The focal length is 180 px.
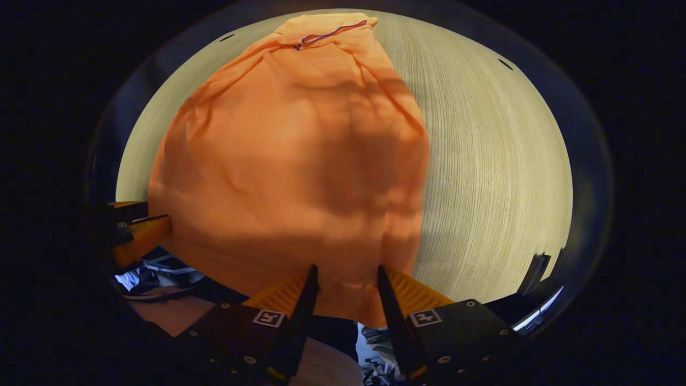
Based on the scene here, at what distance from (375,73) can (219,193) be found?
20.0 centimetres

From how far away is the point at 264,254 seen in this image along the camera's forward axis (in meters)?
0.13

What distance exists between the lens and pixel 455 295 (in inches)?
4.82

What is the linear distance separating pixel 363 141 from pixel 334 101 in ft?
0.17

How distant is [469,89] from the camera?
0.487 feet

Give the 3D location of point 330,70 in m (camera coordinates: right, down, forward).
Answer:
(-0.013, -0.141, 0.140)

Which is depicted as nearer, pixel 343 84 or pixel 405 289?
pixel 405 289

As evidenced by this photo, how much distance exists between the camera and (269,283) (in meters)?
0.13

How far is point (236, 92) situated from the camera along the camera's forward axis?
14.1 centimetres

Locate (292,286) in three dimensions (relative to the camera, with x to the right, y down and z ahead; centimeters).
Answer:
(-3.5, 7.3, 10.3)

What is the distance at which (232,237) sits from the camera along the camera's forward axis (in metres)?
0.12

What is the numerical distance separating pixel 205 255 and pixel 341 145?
17.9 cm

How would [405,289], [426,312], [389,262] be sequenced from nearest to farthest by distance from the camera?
[426,312] → [405,289] → [389,262]

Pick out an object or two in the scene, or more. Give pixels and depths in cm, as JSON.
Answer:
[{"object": "shirt", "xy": [299, 159], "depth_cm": 13.4}]

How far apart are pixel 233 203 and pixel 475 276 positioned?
0.25m

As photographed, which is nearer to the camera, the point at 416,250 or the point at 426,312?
the point at 426,312

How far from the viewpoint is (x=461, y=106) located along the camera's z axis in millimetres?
145

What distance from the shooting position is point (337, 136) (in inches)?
5.34
